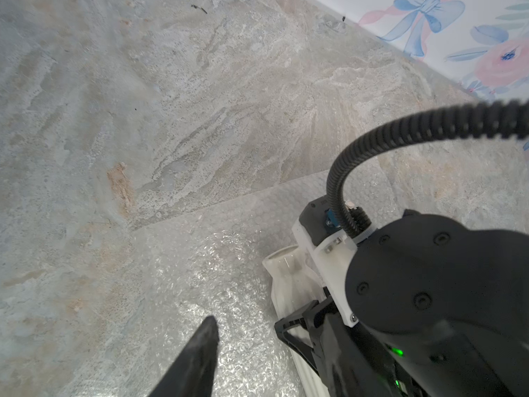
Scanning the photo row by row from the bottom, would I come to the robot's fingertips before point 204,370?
no
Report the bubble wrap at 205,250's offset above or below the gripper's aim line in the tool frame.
down 9.6 centimeters
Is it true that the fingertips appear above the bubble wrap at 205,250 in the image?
no
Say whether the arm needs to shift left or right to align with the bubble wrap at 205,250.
left
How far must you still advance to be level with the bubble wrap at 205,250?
15.5 centimeters
